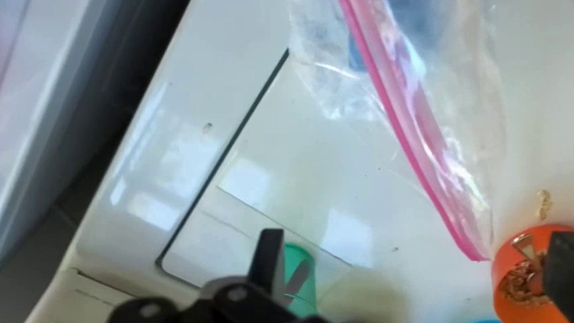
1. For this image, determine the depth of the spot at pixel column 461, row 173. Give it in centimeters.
approx. 23.3 centimeters
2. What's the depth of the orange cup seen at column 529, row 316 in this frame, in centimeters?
approx. 46.2 centimeters
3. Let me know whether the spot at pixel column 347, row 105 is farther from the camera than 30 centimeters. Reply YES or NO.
YES
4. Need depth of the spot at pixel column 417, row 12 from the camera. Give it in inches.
approx. 7.9 inches
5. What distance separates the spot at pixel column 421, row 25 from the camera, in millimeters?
approx. 202 millimeters
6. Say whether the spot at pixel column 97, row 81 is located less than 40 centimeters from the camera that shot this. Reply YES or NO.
NO
